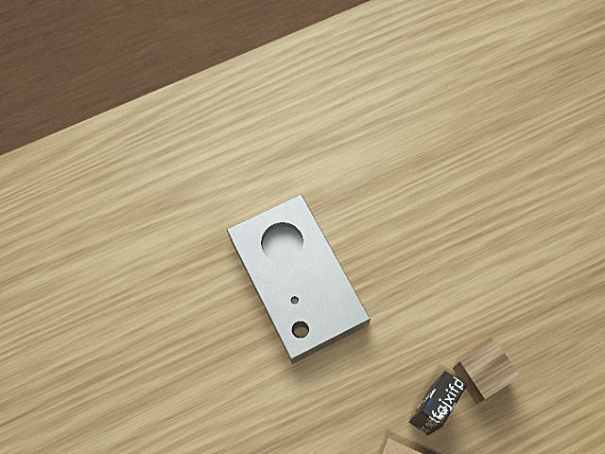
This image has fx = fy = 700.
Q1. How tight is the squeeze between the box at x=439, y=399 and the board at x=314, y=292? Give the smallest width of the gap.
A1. About 48 mm

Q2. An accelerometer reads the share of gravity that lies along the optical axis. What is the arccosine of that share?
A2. About 21°

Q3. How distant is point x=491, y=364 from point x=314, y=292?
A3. About 103 mm

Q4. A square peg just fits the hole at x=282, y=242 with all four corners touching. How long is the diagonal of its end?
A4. About 25 mm

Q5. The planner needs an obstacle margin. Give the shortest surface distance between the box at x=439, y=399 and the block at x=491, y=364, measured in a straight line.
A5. About 11 mm

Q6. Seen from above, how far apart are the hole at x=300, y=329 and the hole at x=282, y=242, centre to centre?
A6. About 53 mm

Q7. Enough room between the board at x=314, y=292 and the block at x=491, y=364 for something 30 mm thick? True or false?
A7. True

